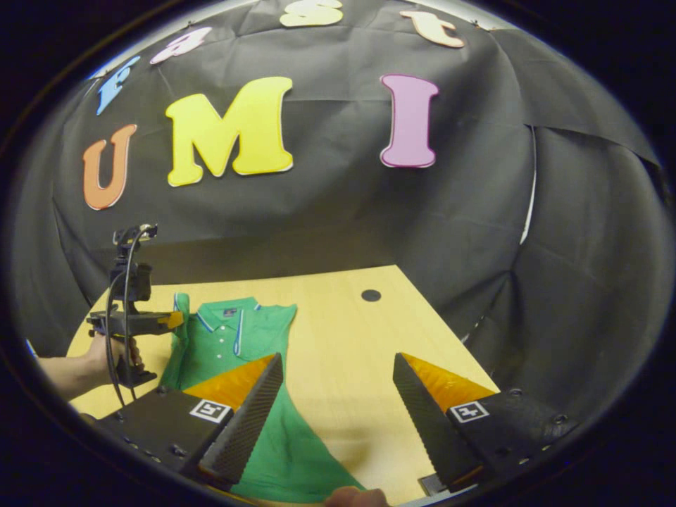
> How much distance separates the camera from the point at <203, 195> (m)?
It's 0.488 meters away.
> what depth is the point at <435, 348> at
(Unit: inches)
Estimated at 15.8 inches.
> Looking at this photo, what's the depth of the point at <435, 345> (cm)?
I'd say 41.0 centimeters.
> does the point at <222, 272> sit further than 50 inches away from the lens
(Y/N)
N
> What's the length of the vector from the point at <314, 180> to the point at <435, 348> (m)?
They're about 0.521 meters apart.
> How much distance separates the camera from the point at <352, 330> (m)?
It's 0.470 meters away.
